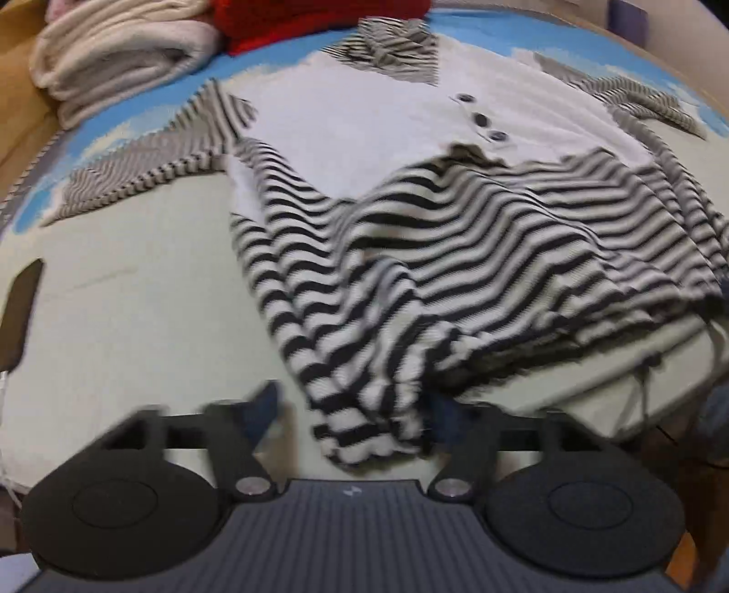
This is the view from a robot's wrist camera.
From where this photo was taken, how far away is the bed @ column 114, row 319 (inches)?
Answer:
8.5
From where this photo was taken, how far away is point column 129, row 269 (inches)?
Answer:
9.7
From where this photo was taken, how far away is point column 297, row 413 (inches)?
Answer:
6.4
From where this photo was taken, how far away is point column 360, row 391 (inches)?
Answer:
5.6
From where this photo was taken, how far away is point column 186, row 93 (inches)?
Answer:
21.0
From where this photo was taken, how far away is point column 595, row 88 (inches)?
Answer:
13.7
